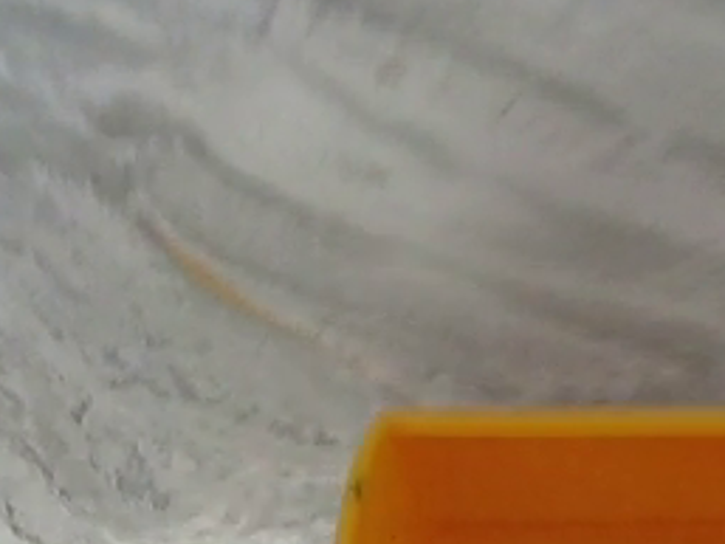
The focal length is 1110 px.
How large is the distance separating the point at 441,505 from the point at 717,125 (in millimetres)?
62

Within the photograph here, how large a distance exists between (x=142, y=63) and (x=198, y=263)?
2.5cm

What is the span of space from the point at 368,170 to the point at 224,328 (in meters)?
0.027

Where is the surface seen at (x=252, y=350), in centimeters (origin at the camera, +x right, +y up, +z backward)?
(-1.3, -1.0, -14.3)

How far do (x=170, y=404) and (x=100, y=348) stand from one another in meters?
0.011

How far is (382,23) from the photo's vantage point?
13.6cm

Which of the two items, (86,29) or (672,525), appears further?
(86,29)

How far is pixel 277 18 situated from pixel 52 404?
0.189 feet

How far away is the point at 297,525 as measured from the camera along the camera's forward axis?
14.4cm

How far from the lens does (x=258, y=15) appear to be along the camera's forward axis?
0.139 meters

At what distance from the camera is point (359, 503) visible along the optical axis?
79mm

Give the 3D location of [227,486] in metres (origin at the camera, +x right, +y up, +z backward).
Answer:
(-0.017, -0.028, -0.146)

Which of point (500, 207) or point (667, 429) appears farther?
point (500, 207)

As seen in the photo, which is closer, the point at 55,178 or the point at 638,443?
the point at 638,443

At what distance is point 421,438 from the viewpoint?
3.57 inches

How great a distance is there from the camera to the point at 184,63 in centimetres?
14.2

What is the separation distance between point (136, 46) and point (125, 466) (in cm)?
5.3

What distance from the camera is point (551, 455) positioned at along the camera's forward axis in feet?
0.291

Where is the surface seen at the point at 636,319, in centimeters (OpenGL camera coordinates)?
(3.4, -0.6, -13.2)

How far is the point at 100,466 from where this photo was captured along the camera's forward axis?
15.0 cm

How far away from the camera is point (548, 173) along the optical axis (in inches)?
5.24
